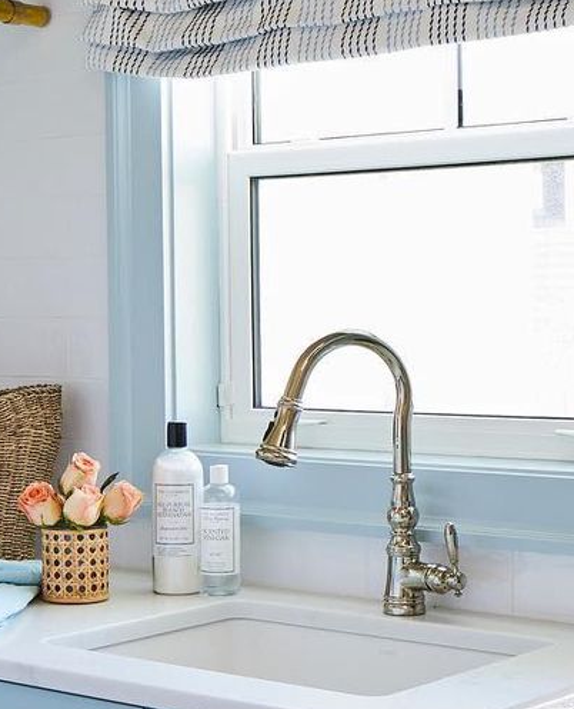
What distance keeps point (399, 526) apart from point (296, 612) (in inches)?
8.2

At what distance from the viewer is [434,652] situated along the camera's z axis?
2302 mm

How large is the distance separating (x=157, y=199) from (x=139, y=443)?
1.25 ft

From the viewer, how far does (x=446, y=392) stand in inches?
101

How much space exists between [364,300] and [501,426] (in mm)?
313

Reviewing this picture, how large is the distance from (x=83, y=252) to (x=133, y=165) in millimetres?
183

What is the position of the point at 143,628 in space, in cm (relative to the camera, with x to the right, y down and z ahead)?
(-20, 38, 237)

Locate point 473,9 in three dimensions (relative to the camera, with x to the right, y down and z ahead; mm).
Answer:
(238, -444, 2309)

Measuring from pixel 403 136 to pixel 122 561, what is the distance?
81cm

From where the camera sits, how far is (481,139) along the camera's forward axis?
2.50 metres

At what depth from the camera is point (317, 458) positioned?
256 cm

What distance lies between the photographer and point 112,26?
2.66 meters

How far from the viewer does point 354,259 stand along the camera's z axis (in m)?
2.66

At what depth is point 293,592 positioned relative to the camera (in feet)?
8.41

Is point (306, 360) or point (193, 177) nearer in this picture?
point (306, 360)

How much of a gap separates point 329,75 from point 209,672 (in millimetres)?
1027

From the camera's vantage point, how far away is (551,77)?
8.05 feet

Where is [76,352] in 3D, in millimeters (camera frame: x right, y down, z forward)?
(-344, -4, 2813)

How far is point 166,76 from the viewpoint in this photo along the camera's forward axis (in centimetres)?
263
